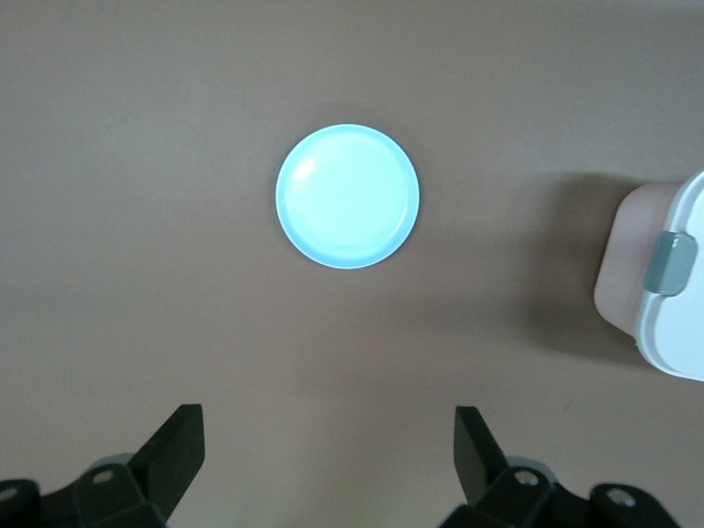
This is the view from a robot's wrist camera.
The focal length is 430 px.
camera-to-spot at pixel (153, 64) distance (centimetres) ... 54
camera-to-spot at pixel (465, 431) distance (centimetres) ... 13
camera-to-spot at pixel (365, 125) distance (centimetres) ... 56
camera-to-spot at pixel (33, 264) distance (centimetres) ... 58
